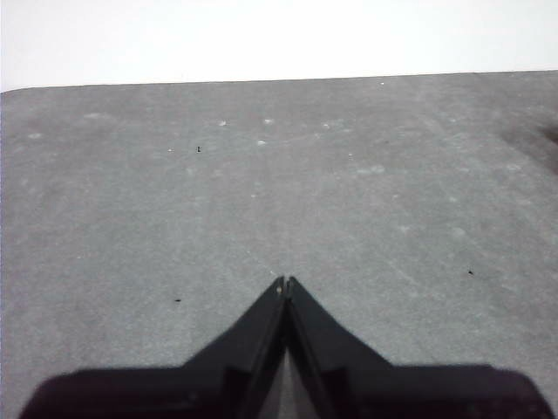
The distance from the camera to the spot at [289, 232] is 34.0 centimetres.
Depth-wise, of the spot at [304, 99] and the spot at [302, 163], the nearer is the spot at [302, 163].
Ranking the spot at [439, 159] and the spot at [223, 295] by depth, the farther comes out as the spot at [439, 159].
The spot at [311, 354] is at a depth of 8.3 centimetres.
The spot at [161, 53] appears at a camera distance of 65.2 centimetres.
